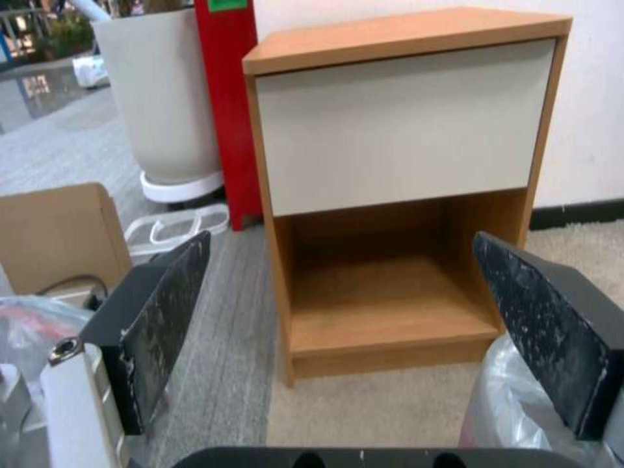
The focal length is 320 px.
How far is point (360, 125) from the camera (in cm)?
40.8
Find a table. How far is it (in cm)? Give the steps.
Pixel: (402, 130)
Opposite edges: (263, 210), (539, 176)
Size in pixels = √((539 − 263)² + (210 − 176)²) = 278 px
Actual size ≈ 38.4 cm
Depth = focal length × actual size ÷ size in pixels = 320 × 38.4 ÷ 278 = 44.2 cm
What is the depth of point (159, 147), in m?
0.989
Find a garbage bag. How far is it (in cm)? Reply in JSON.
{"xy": [513, 402], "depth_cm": 23.1}
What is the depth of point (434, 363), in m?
0.585
